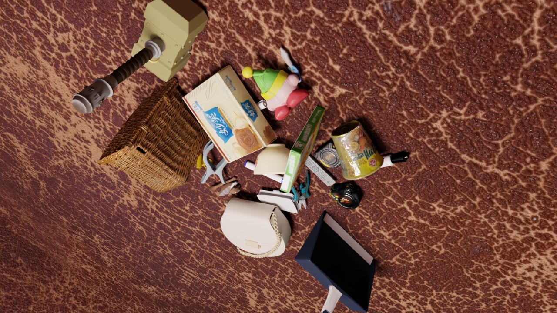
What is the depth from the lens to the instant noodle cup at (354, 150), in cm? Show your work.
Opposite edges: (348, 121), (365, 177)
Real size across the line of sight ≈ 13.0 cm
Size in the image = √((365 − 348)² + (177 − 121)²) = 59 px
Focal length ≈ 400 px
Distance = focal length × real size / size in the image = 400 × 13.0 / 59 = 88.1 cm
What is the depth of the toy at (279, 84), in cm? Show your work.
Opposite edges: (249, 66), (277, 120)
Real size across the line of sight ≈ 13.2 cm
Size in the image = √((277 − 249)² + (120 − 66)²) = 61 px
Distance = focal length × real size / size in the image = 400 × 13.2 / 61 = 86.6 cm
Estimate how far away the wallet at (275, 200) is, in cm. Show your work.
Opposite edges: (257, 195), (297, 204)
Real size across the line of sight ≈ 12.0 cm
Size in the image = √((297 − 257)² + (204 − 195)²) = 41 px
Distance = focal length × real size / size in the image = 400 × 12.0 / 41 = 117.1 cm
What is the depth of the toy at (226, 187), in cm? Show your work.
Opposite edges: (211, 191), (237, 181)
Real size across the line of sight ≈ 8.7 cm
Size in the image = √((237 − 211)² + (191 − 181)²) = 28 px
Distance = focal length × real size / size in the image = 400 × 8.7 / 28 = 124.3 cm
